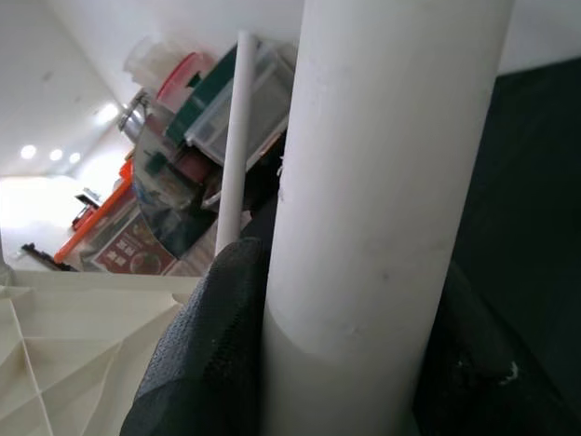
the surface at (401, 356) z-depth (cm) ... 6.1
straight-line distance the surface at (421, 388) to the surface at (263, 409) (cm) ... 2.8
camera depth of the surface at (263, 409) (cm) ... 6.8
estimated depth of the surface at (421, 388) (cm) ... 6.6
range to the surface at (350, 73) (cm) ... 5.5
range to the surface at (446, 354) (cm) ... 6.1
the surface at (446, 354) to the surface at (401, 356) dist (cm) ... 0.7
viewer distance to the surface at (253, 387) (cm) ... 6.3
